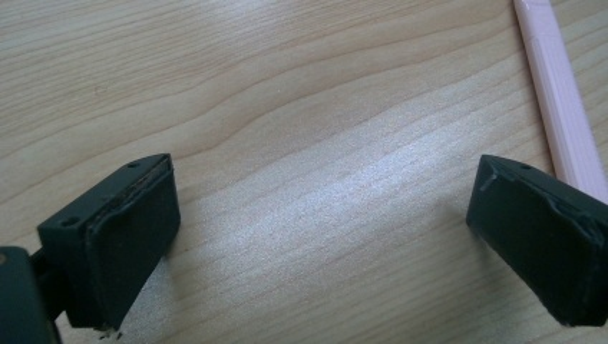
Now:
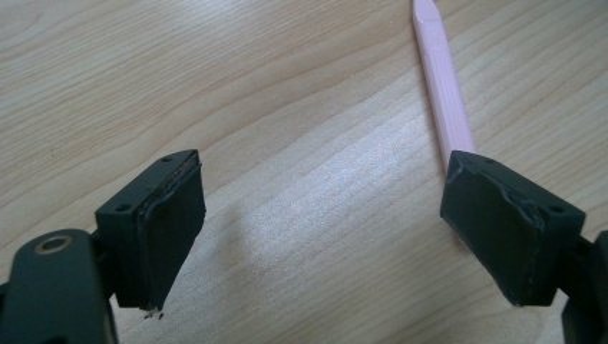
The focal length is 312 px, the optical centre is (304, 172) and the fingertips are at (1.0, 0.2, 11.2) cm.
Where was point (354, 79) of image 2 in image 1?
[446, 58]
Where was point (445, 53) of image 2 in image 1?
[556, 40]
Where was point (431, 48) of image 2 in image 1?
[539, 33]
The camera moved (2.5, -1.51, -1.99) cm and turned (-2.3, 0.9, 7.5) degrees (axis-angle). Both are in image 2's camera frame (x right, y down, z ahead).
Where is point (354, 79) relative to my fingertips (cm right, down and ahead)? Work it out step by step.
Match in image 1: (446, 58)
Lens distortion: small
With the camera's turn undone = (446, 58) rotated by (2.3, -0.9, -7.5) degrees = (425, 27)
Shift in x = 425 − 354 = 71 px
Pixels from centre = 425 − 304 = 121 px
Depth = (focal length × move right − pixels from centre × move ahead) / shift = (312 × 2.5 − 121 × (-1.99)) / 71 = (780 − (-240.79)) / 71 = 1020.79 / 71 = 14.4 cm
Right of the camera = (x − centre x) × depth / focal length = (354 − 304) × 14.4 / 312 = 2.3 cm
Down from the camera = (y − centre y) × depth / focal length = (79 − 172) × 14.4 / 312 = -4.3 cm
Offset = (right, down, depth) − fingertips = (2.3, -4.3, 14.4) − (1.0, 0.2, 11.2) = (1.3, -4.5, 3.2) cm
Between the fingers? no
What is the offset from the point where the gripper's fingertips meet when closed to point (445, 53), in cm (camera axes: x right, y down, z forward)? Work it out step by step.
Match in image 1: (556, 40)
Lens distortion: small
With the camera's turn undone = (556, 40) rotated by (2.3, -0.9, -7.5) degrees = (533, -5)
Shift in x = 533 − 445 = 88 px
Pixels from centre = 533 − 304 = 229 px
Depth = (focal length × move right − pixels from centre × move ahead) / shift = (312 × 2.5 − 229 × (-1.99)) / 88 = (780 − (-455.71)) / 88 = 1235.71 / 88 = 14.0 cm
Right of the camera = (x − centre x) × depth / focal length = (445 − 304) × 14.0 / 312 = 6.3 cm
Down from the camera = (y − centre y) × depth / focal length = (53 − 172) × 14.0 / 312 = -5.3 cm
Offset = (right, down, depth) − fingertips = (6.3, -5.3, 14.0) − (1.0, 0.2, 11.2) = (5.3, -5.5, 2.8) cm
Between the fingers? no
